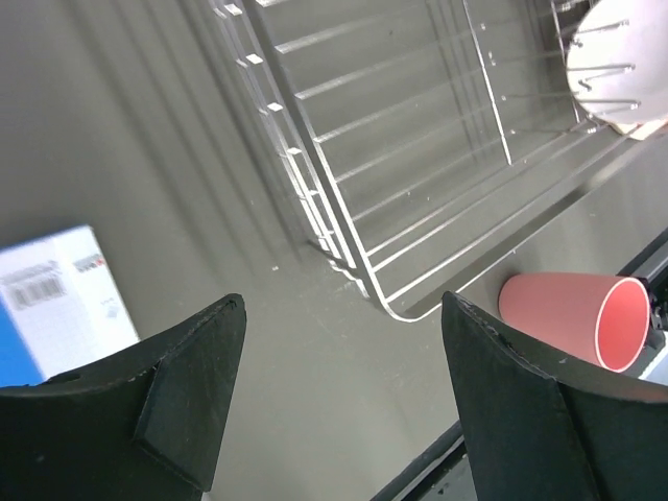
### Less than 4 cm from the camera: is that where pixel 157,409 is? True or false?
false

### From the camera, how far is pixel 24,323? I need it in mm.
Looks like 216 mm.

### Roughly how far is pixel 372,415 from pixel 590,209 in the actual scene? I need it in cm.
About 34.1 cm, straight-line.

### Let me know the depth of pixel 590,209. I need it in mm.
Close to 463 mm.

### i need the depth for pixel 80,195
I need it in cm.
Roughly 23.2 cm.

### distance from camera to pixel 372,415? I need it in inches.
It's roughly 13.6 in from the lens.

